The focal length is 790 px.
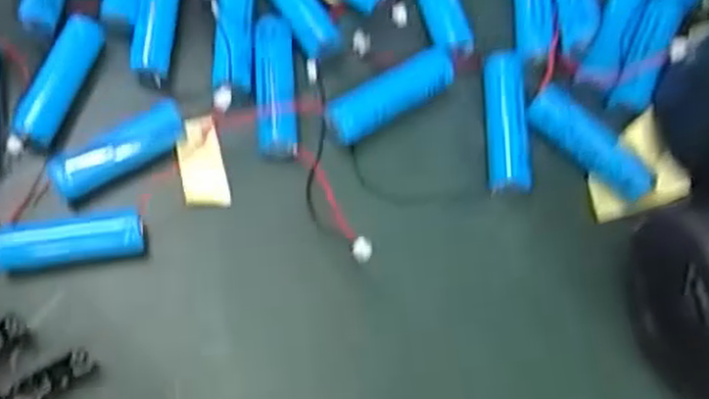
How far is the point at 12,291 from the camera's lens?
0.261 metres

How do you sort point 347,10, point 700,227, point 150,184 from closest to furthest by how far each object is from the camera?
point 700,227 < point 150,184 < point 347,10

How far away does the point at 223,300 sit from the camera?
0.277m

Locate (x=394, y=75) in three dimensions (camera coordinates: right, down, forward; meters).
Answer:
(0.014, -0.045, 0.288)

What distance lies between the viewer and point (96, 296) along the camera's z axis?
0.268m

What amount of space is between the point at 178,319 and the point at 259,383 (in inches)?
1.43

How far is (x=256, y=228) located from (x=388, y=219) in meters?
0.047

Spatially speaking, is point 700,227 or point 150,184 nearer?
point 700,227

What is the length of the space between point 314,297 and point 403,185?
51mm

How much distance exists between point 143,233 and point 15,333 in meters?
0.054

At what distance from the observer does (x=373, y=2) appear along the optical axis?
30.6 centimetres

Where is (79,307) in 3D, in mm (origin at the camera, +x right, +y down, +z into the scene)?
(-95, 37, 266)

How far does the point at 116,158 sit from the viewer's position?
270 mm

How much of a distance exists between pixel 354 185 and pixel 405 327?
0.175 feet

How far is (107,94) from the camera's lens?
0.280m

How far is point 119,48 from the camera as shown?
287 millimetres

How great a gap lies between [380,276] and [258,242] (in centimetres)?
4.5

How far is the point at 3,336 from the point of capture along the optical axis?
0.797ft

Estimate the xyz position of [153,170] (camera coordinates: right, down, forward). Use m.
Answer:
(-0.071, -0.010, 0.273)

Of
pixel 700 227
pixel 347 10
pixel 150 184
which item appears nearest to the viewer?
pixel 700 227

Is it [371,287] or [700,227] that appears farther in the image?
[371,287]

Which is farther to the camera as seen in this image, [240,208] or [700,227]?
[240,208]

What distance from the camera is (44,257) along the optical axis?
257 mm
